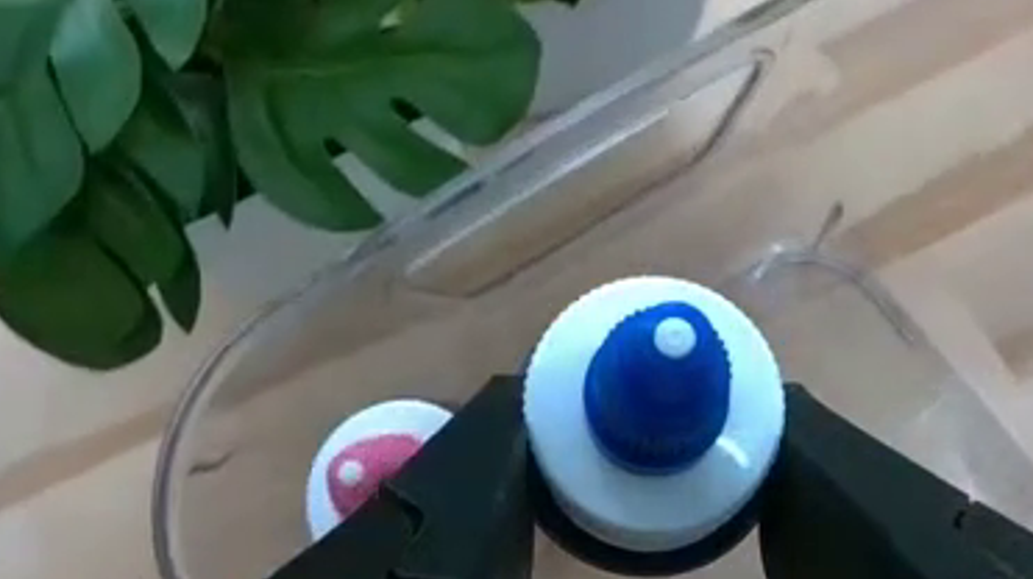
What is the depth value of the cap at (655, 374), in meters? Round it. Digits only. 0.08
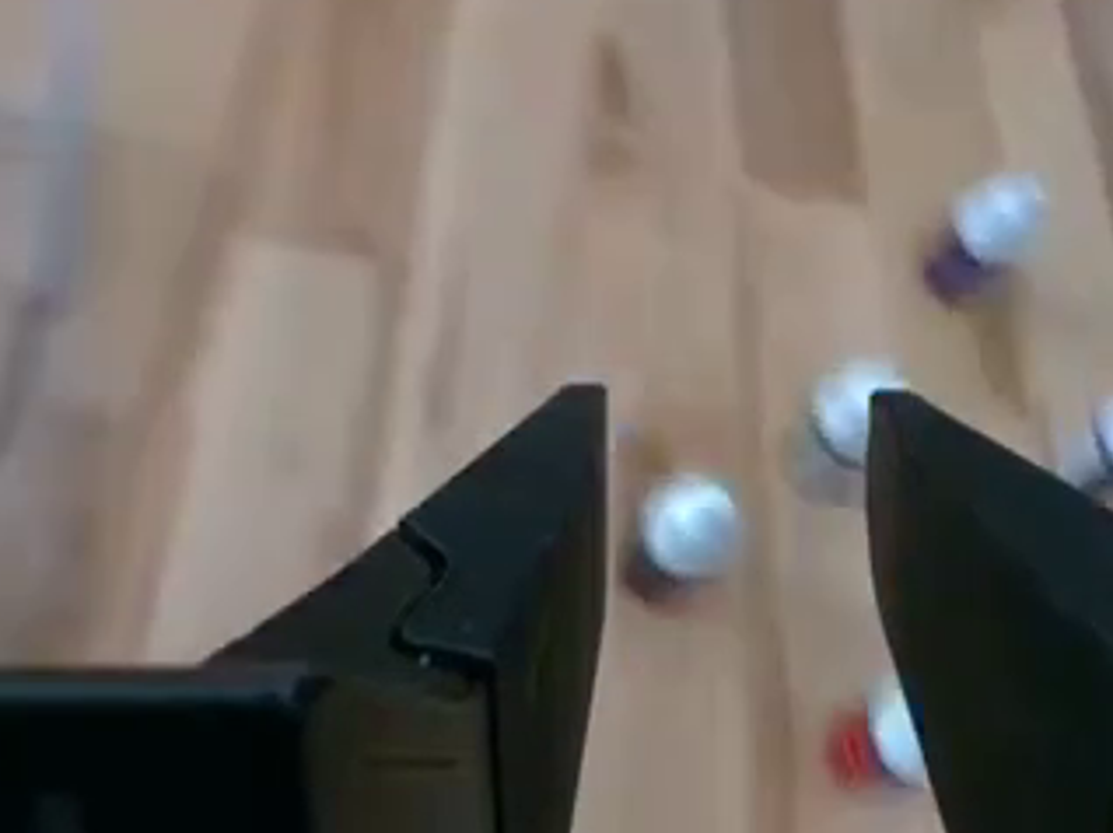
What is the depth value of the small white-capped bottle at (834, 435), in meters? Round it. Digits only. 0.27
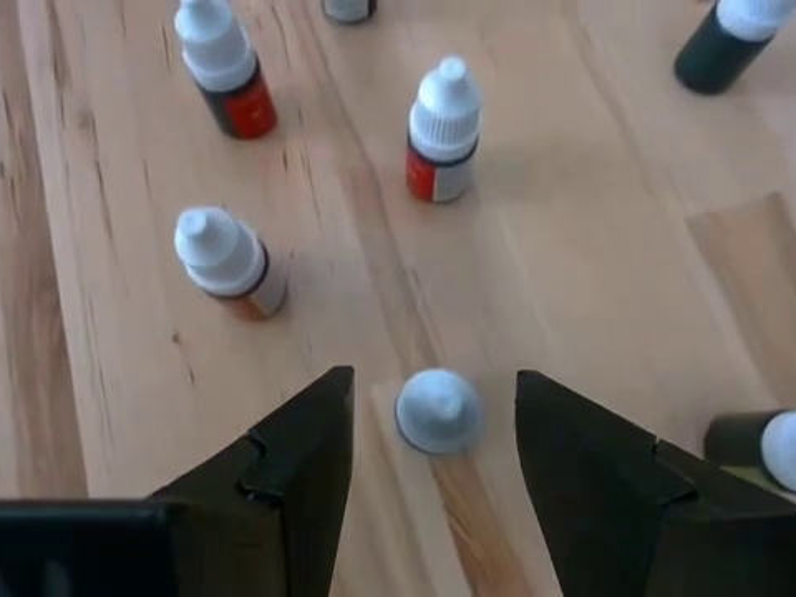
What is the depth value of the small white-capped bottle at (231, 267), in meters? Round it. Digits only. 0.12
